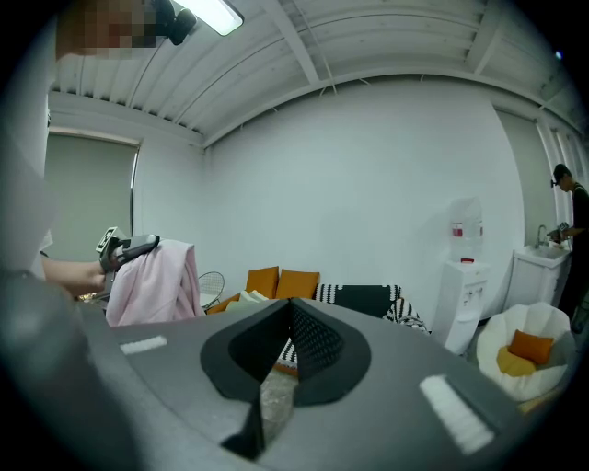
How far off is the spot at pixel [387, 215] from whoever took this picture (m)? Approximately 1.1 meters.
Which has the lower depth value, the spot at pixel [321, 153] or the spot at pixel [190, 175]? The spot at pixel [321, 153].
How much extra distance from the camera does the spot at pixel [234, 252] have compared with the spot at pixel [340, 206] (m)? Approximately 0.6 meters.
